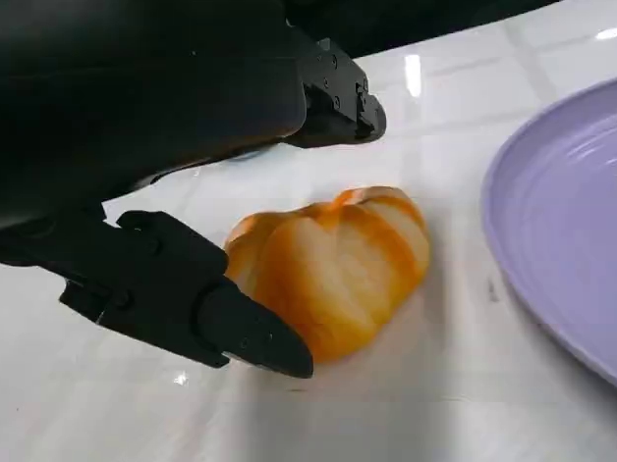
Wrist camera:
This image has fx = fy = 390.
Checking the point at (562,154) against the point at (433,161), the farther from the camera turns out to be the point at (433,161).
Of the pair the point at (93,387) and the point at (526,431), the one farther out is the point at (93,387).
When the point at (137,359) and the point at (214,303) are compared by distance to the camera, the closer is the point at (214,303).
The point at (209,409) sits 17 cm from the camera.
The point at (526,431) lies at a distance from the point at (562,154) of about 14 cm.
